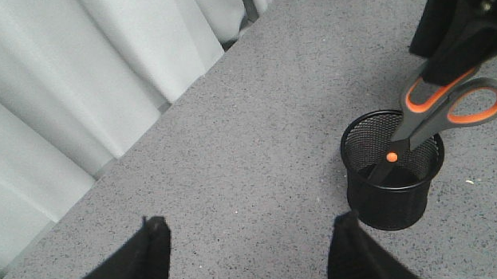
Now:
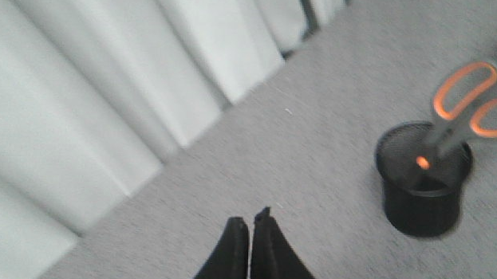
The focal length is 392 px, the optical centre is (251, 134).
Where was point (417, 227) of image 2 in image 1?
[389, 222]
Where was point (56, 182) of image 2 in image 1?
out of view
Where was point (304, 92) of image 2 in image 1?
[250, 84]
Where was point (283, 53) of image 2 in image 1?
[224, 43]
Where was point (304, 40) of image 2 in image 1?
[245, 28]
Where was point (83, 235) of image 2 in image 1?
[4, 276]
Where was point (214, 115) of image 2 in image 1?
[152, 119]
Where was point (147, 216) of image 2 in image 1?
[82, 243]
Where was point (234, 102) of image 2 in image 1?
[174, 101]
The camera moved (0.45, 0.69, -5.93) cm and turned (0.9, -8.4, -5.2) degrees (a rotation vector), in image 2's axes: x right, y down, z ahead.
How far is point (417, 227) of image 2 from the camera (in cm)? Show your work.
Match in image 1: (389, 222)
Lens distortion: small
Corrected for the turn = (389, 222) rotated by (-0.9, 8.4, 5.2) degrees = (449, 250)
Parallax in x = 449 - 417 = 32 px
Pixels from centre = 449 - 251 = 198 px
Depth = (focal length * move right - pixels from centre * move ahead) / parallax = (392 * 0.45 - 198 * (-5.93)) / 32 = (176.4 - (-1174.14)) / 32 = 1350.54 / 32 = 42.2 cm
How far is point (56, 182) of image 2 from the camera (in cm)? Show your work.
Match in image 1: out of view, so can't triangulate
Depth by eye ≈ 53.3 cm
